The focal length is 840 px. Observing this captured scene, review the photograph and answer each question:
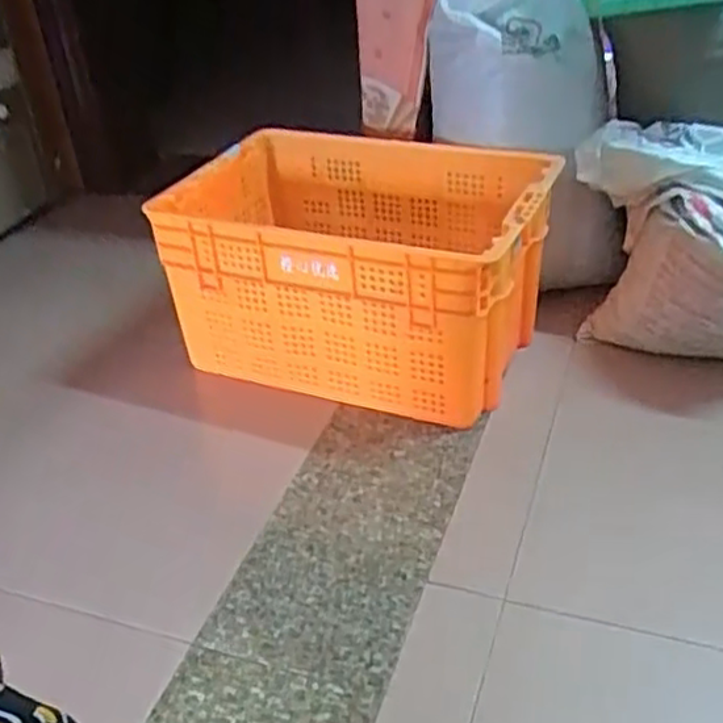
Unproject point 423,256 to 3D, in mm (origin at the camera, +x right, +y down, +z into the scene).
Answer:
(86, -144, 1159)

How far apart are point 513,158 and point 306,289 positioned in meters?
0.463

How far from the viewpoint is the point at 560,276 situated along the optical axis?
1.727 meters

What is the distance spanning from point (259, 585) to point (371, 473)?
0.874ft

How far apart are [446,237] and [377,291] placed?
385 millimetres

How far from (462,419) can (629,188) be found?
1.781ft

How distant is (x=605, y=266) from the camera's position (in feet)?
5.427

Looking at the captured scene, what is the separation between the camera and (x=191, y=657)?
101.8cm

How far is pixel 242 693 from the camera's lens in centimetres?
97.3

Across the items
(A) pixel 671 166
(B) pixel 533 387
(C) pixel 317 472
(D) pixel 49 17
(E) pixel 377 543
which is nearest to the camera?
(E) pixel 377 543

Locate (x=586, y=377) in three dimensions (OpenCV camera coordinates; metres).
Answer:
(0.426, 0.031, 1.579)

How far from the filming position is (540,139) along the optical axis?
1766 millimetres

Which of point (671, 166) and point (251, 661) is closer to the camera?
point (251, 661)

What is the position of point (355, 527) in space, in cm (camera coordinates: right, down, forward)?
(-0.8, 24.0, 120.3)

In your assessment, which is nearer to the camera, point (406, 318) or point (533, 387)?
point (406, 318)

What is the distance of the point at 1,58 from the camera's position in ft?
5.894

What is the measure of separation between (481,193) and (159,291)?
697 millimetres

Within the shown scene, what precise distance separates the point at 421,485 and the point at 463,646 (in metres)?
0.264

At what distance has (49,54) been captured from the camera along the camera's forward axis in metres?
2.148

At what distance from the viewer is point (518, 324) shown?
146.4 centimetres

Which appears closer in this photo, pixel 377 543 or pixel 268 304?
pixel 377 543

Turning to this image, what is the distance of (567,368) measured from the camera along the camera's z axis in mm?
1587

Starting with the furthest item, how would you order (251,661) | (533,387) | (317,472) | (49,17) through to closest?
(49,17) > (533,387) > (317,472) > (251,661)
